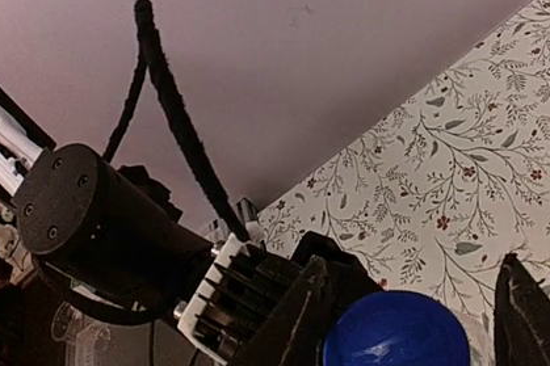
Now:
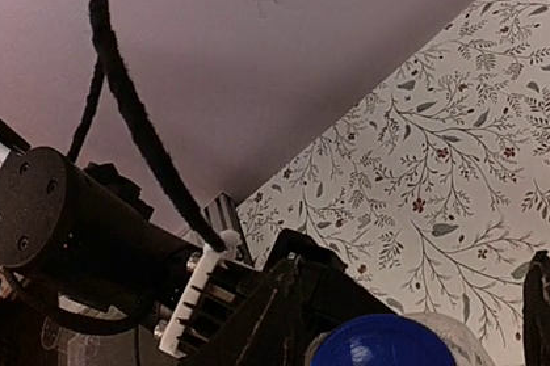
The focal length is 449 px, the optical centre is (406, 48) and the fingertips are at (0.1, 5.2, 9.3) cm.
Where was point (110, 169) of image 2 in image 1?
[141, 171]
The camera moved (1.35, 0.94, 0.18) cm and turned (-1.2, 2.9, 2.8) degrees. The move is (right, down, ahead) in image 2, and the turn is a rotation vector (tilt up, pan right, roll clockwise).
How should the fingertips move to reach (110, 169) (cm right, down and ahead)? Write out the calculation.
Same point in image 1: (141, 171)
Lens distortion: too large to triangulate
Depth: about 21.6 cm
Right of the camera: about -17.3 cm
Down from the camera: about 7.1 cm
Offset = (right, down, depth) - fingertips = (-17.3, 7.1, 21.6) - (0.1, 5.2, 9.3) = (-17.4, 1.9, 12.3) cm
Between the fingers? no
